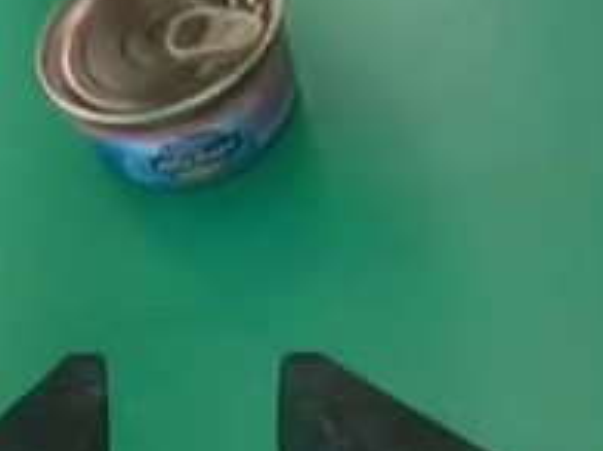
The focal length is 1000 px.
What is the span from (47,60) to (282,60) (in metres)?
0.076

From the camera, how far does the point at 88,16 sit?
0.325 meters

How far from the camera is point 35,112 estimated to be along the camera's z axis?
38.2 cm

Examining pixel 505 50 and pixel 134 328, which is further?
pixel 505 50

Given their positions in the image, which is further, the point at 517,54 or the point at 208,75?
the point at 517,54

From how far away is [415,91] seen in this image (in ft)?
1.143

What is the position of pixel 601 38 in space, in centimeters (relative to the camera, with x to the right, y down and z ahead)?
(9.3, -6.0, 34.6)

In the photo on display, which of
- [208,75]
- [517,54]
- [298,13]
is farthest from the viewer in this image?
[298,13]

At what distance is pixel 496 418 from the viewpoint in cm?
27.8

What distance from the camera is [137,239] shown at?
0.336 m

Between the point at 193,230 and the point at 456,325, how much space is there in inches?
3.58

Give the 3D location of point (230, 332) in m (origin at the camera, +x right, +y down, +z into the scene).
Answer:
(-0.023, 0.033, 0.308)

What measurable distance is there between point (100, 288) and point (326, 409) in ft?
0.807

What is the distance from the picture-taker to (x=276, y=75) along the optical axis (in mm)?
326

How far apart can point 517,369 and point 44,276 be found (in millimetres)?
154

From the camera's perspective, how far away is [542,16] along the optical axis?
35.6 centimetres

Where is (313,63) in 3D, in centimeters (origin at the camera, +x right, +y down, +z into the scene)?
(0.3, -5.8, 36.6)

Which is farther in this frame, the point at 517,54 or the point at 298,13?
the point at 298,13

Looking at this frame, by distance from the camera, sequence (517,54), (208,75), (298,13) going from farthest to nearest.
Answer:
(298,13) > (517,54) > (208,75)

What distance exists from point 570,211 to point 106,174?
15.4 cm

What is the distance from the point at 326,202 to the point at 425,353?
6.3 cm

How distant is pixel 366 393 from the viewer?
9.6cm

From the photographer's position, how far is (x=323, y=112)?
0.351m
